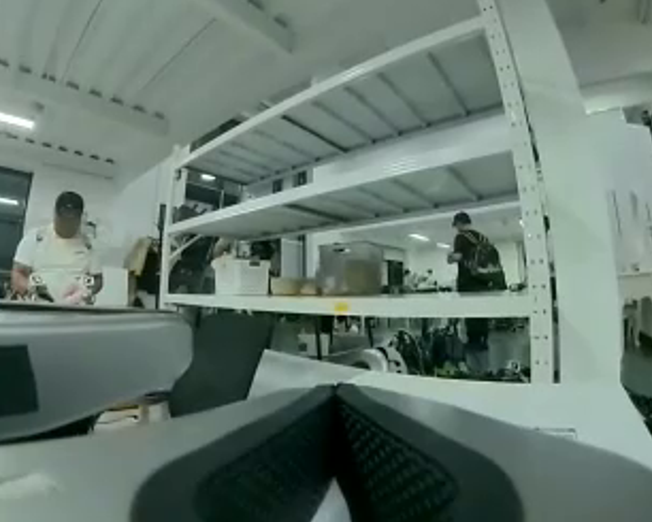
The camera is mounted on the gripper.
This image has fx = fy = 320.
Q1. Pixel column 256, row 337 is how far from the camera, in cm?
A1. 98.8 centimeters

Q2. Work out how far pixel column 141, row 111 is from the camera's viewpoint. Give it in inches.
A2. 117.0 inches

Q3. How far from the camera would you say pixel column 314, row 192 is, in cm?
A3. 113.9 centimeters

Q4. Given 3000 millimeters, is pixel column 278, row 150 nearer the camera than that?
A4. Yes

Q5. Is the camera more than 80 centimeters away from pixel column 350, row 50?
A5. Yes

